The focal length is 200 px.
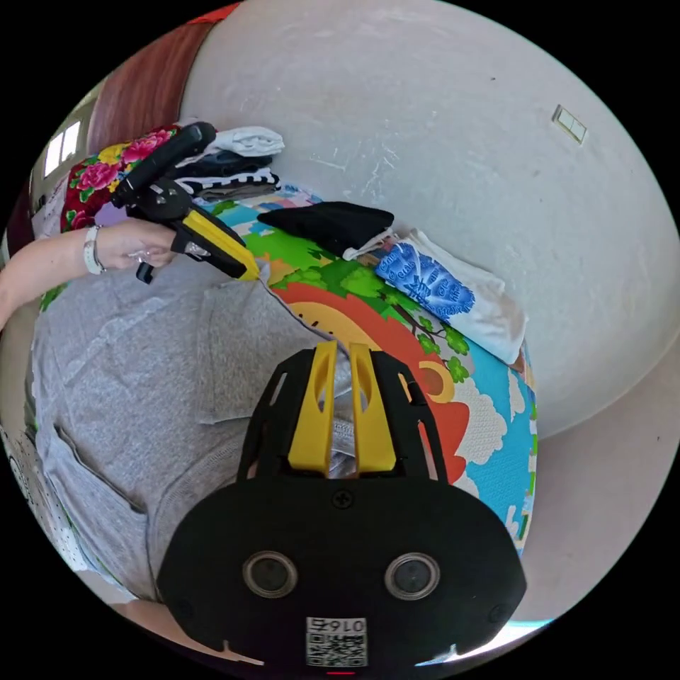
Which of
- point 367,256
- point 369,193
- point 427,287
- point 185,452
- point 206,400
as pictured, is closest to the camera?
point 185,452

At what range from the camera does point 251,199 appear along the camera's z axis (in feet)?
2.104

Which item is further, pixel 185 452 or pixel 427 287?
pixel 427 287

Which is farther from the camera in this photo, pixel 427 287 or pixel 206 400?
pixel 427 287

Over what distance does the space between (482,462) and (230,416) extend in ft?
1.248

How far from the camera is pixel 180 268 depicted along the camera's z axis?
1.061 ft

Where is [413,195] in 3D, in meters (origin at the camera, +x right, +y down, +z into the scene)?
(0.269, -0.563, 0.596)

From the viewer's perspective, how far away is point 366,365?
0.098 meters

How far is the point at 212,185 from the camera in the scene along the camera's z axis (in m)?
0.491

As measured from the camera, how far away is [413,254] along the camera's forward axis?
17.68 inches

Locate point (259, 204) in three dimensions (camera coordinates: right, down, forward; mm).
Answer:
(-317, -542, 618)

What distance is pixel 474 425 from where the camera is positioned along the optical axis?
0.938ft

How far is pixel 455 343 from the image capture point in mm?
417

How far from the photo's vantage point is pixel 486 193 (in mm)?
449

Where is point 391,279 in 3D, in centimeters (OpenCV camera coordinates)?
(11.6, -15.3, 44.3)

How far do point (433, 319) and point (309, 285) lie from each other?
30.2cm

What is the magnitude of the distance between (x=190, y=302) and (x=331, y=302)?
0.260 m

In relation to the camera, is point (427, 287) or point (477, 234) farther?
point (477, 234)

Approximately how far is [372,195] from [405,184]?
0.148 metres

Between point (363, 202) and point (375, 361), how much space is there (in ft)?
2.838

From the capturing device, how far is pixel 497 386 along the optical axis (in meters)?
0.364

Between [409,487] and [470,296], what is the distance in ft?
1.689

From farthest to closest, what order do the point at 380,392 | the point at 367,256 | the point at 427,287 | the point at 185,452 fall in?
the point at 367,256 > the point at 427,287 > the point at 185,452 > the point at 380,392
